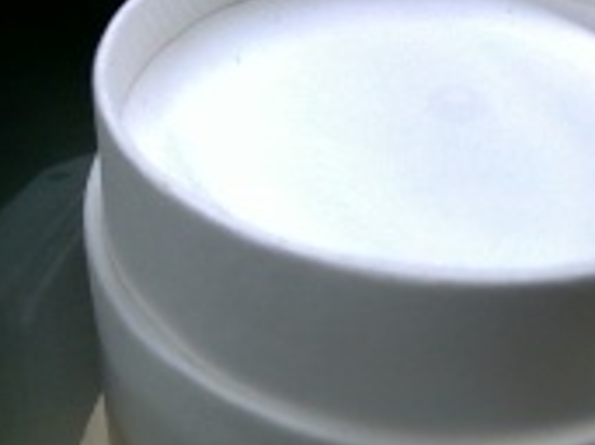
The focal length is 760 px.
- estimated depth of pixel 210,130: 7.8 centimeters
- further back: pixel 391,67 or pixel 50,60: Pixel 50,60
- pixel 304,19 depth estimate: 9.2 centimeters
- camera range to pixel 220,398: 6.4 centimeters
